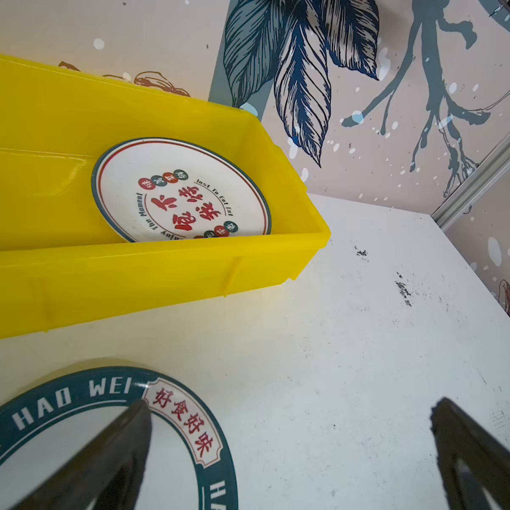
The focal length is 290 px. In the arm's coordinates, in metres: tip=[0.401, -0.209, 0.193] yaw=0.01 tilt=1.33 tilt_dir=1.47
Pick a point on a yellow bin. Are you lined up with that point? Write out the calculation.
Yellow bin: pixel (7, 259)
Spot straight below the gripper: (180, 509)
Offset right in the image ≈ -0.139 m
Offset up in the image ≈ 0.083 m
Image right, in the arm's axes = (cos(yaw), sin(yaw)) = (cos(0.01), sin(0.01)) = (1.000, 0.010)
Image up, in the arm's axes = (-sin(yaw), cos(yaw)) = (-0.010, 1.000)
Move = offset right * image right + offset up * image up = -0.139 * (1.000, 0.010) + 0.083 * (-0.010, 1.000) = (-0.140, 0.082) m
Goal = tip + move = (0.401, -0.209) + (-0.140, 0.082) = (0.261, -0.127) m
Distance to move = sqrt((-0.140)^2 + 0.082^2) = 0.162 m
Lined up (within 0.02 m)? 0.162 >= 0.02, so no
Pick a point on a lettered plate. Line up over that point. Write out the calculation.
Lettered plate: pixel (171, 192)
Spot straight below the gripper: (180, 509)
Offset right in the image ≈ -0.091 m
Offset up in the image ≈ 0.268 m
Image right, in the arm's axes = (cos(yaw), sin(yaw)) = (cos(0.01), sin(0.01)) = (1.000, 0.010)
Image up, in the arm's axes = (-sin(yaw), cos(yaw)) = (-0.010, 1.000)
Move = offset right * image right + offset up * image up = -0.091 * (1.000, 0.010) + 0.268 * (-0.010, 1.000) = (-0.094, 0.267) m
Goal = tip + move = (0.401, -0.209) + (-0.094, 0.267) = (0.307, 0.058) m
Distance to move = sqrt((-0.094)^2 + 0.267^2) = 0.283 m
Lined up to begin with (within 0.02 m)? 0.283 >= 0.02, so no
